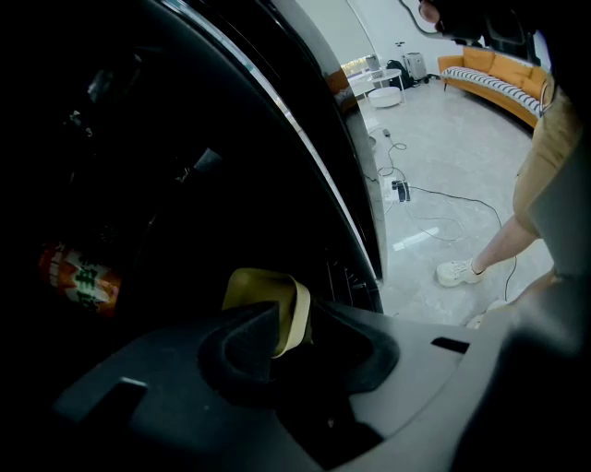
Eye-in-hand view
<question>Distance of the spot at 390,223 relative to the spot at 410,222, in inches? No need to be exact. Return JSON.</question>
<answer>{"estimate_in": 6}</answer>
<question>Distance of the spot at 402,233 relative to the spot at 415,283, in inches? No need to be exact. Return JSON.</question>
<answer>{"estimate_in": 13}</answer>
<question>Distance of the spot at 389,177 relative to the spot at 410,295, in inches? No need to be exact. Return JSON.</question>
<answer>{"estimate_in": 36}</answer>
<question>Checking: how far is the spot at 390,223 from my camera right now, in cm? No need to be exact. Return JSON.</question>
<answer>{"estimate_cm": 87}</answer>
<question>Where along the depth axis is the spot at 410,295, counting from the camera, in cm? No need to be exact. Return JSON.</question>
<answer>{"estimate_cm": 61}</answer>
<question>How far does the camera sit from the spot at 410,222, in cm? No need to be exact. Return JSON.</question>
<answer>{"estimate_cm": 79}</answer>
